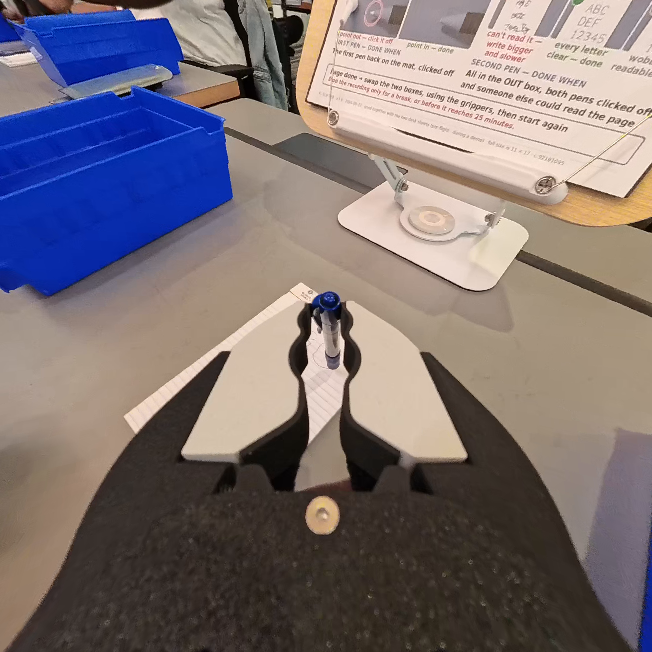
Input: which of the spot at (390, 259) and the pen seen at (331, 338) does the camera see from farther away
Output: spot at (390, 259)
Input: The spot at (651, 393) closer than the spot at (132, 283)?
Output: Yes.
Input: Work out how far the pen seen at (331, 338) is from the spot at (432, 64). [cm] Leave out the unit.
Output: 24.4
Input: Between the spot at (651, 393) and the spot at (390, 259), how far is it (cm)? Leave out the unit.
Output: 27.1
Input: Please tell me whether the spot at (75, 418) or the spot at (119, 631) is farther from the camera.
Output: spot at (75, 418)
Input: Give me the range from the camera to the spot at (432, 64). [cm] Leave out the unit.
Output: 22.1
Input: what depth is the spot at (620, 284) at
[cm] Leave out the unit.
Output: 31.9
